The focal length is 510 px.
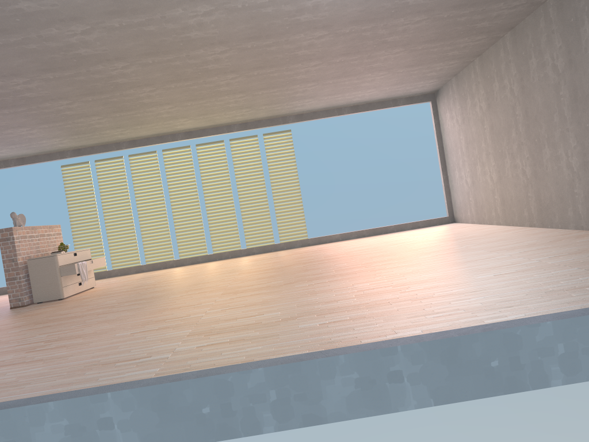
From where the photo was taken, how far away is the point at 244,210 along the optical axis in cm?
962

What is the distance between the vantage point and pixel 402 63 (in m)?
7.04

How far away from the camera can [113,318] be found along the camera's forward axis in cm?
447

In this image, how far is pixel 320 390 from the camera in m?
1.83

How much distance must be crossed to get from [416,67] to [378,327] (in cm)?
561

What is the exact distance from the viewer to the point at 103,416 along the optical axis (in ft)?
5.99

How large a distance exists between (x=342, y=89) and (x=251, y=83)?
1811mm

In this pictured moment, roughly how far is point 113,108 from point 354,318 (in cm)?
536

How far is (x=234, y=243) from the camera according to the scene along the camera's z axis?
9.63 meters

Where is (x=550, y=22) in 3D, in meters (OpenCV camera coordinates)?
(2.72, -2.11, 5.43)

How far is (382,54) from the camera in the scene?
254 inches

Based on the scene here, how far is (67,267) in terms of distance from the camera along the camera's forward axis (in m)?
6.82

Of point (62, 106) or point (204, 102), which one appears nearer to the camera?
point (62, 106)

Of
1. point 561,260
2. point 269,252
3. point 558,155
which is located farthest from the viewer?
point 269,252

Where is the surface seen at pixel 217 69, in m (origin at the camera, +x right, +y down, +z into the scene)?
(-0.91, -1.78, 6.02)

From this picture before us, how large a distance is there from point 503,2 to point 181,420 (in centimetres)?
521

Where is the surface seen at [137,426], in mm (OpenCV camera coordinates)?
(-563, 734, 1826)

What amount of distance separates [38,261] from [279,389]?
19.6ft

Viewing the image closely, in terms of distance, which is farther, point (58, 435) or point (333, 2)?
point (333, 2)

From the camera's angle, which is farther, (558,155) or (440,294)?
(558,155)

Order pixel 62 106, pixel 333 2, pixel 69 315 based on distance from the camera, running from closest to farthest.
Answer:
pixel 333 2
pixel 69 315
pixel 62 106

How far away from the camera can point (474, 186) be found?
27.3ft

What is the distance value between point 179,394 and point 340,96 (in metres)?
7.39
